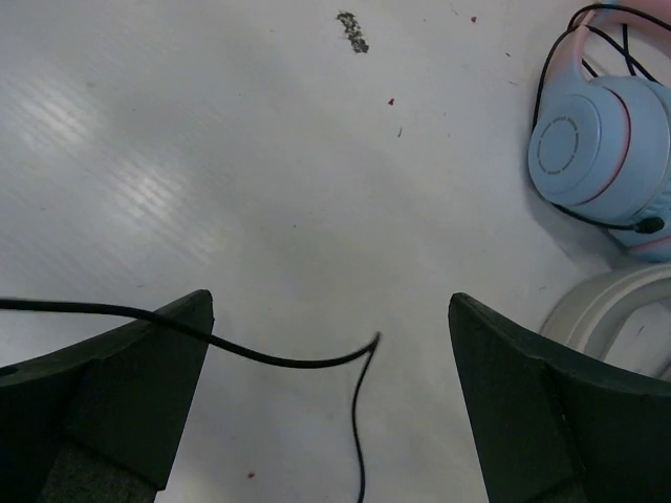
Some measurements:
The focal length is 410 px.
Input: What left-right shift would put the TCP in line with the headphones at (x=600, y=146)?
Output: right 5.5 inches
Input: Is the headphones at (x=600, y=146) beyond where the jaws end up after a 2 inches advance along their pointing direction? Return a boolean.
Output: true
